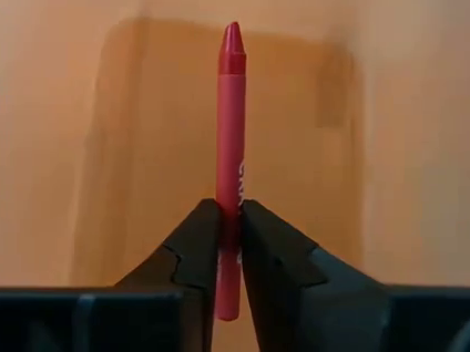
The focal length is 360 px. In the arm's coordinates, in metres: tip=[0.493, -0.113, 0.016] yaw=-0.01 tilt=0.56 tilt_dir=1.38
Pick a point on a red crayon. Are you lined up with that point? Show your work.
Red crayon: at (232, 62)
Spot straight below the gripper: (221, 220)
Gap right in the image ≈ -0.004 m
Gap up in the image ≈ 0.040 m
Image right, in the arm's axes = (cos(yaw), sin(yaw)) = (cos(-0.01), sin(-0.01)) = (1.000, -0.010)
Image up, in the arm's axes = (-sin(yaw), cos(yaw)) = (0.010, 1.000)
Move = gap right × image right + gap up × image up = -0.004 × (1.000, -0.010) + 0.040 × (0.010, 1.000) = (-0.004, 0.040) m
Target = tip + move = (0.493, -0.113) + (-0.004, 0.040) = (0.489, -0.073) m
Distance to move = √((-0.004)² + 0.040²) = 0.040 m
Lined up (within 0.02 m)? 0.040 ≥ 0.02, so no
